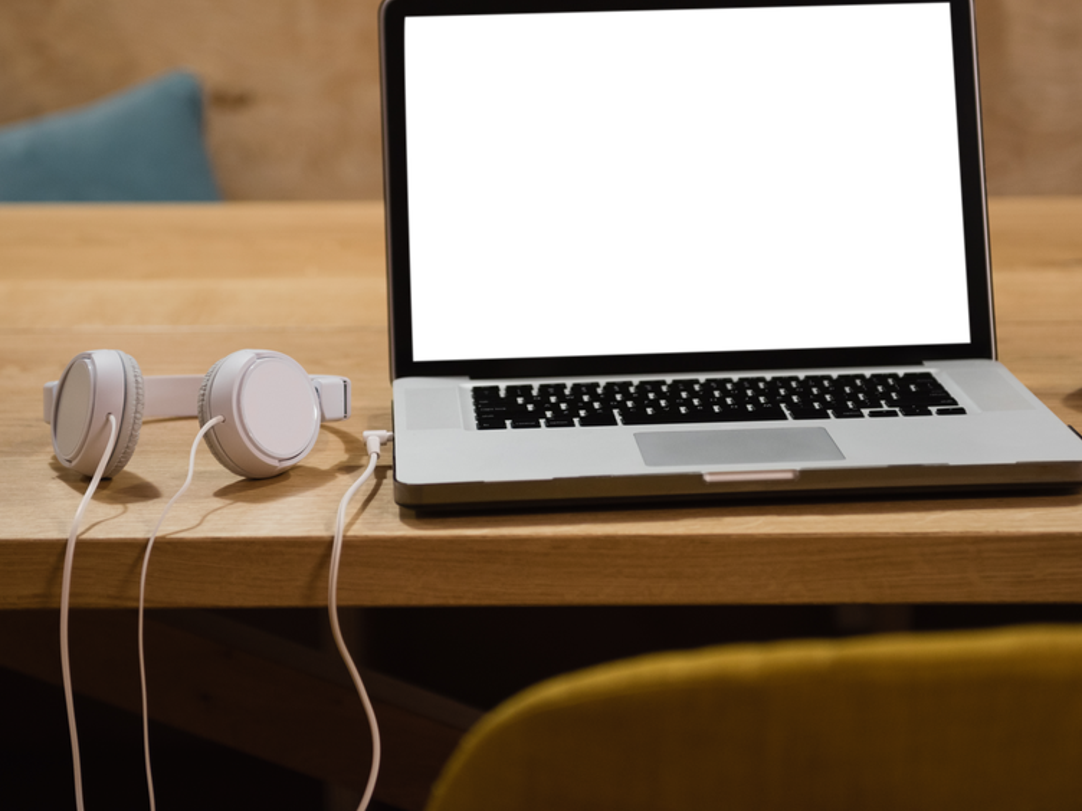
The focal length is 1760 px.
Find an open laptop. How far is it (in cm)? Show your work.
Location: (698, 246)
Edges: (387, 190), (990, 302)
Apparent span = √((990 − 387)² + (302 − 190)²) = 613 px
True span ≈ 36.9 cm
Distance = focal length × true span / apparent span = 1760 × 36.9 / 613 = 105.9 cm
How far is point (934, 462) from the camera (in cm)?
90.2
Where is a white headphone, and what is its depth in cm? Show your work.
Location: (223, 391)
Edges: (43, 409), (348, 409)
Apparent span = 348 − 43 = 305 px
True span ≈ 16.3 cm
Distance = focal length × true span / apparent span = 1760 × 16.3 / 305 = 94.1 cm
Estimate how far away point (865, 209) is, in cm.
106.5
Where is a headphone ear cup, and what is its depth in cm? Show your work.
Location: (259, 413)
Edges: (241, 350), (276, 475)
Apparent span = √((276 − 241)² + (475 − 350)²) = 130 px
True span ≈ 6.9 cm
Distance = focal length × true span / apparent span = 1760 × 6.9 / 130 = 93.4 cm
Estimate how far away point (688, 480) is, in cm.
89.6
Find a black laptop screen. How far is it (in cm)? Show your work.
Location: (682, 184)
Edges: (412, 189), (953, 176)
Apparent span = √((953 − 412)² + (189 − 176)²) = 541 px
True span ≈ 32.7 cm
Distance = focal length × true span / apparent span = 1760 × 32.7 / 541 = 106.4 cm
